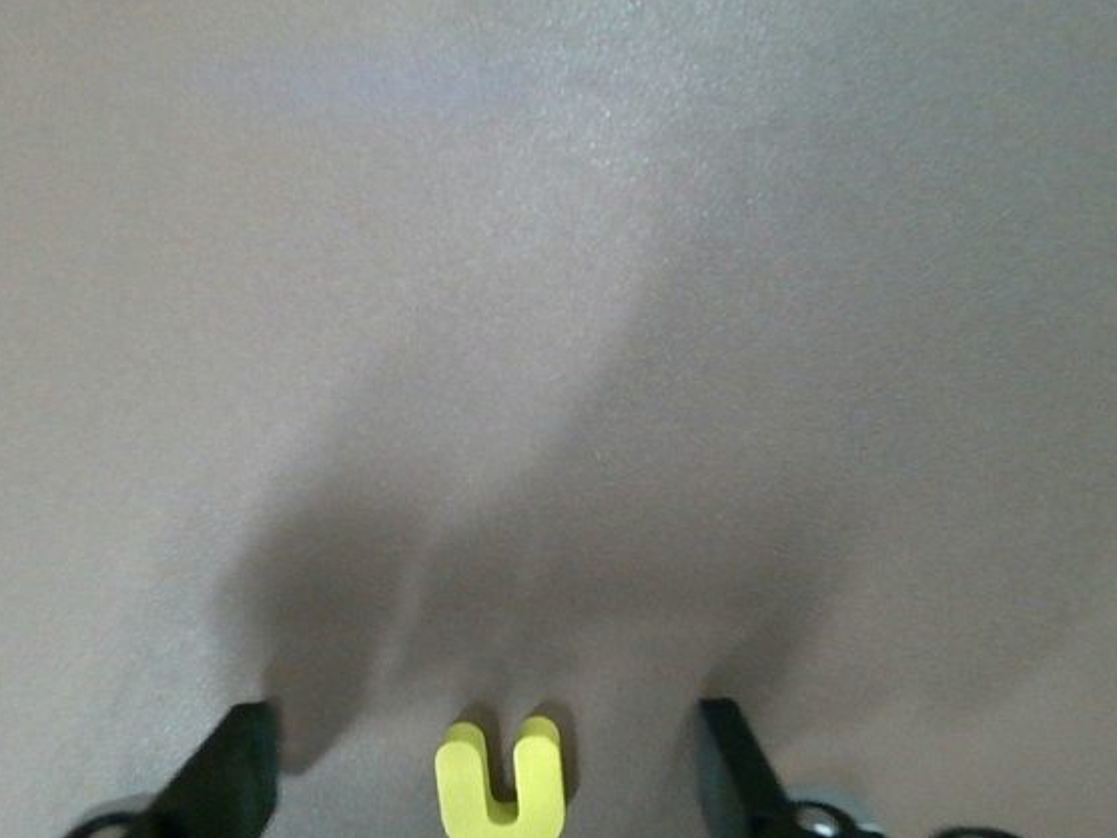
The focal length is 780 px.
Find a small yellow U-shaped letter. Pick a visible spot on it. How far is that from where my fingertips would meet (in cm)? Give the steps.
Where the fingertips would meet: pixel (486, 716), depth ≈ 16.4 cm
Small yellow U-shaped letter: pixel (486, 826), depth ≈ 14.4 cm
Ahead = object depth - fingertip depth = 14.4 - 16.4 = -2.0 cm
Right of the fingertips ≈ 0.1 cm
Down from the fingertips ≈ 1.4 cm
Distance = √(ahead² + right² + down²) = √((-2.0)² + 0.1² + 1.4²) = 2.4 cm
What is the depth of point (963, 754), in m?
0.147
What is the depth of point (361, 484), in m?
0.146
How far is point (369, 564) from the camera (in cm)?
14.8
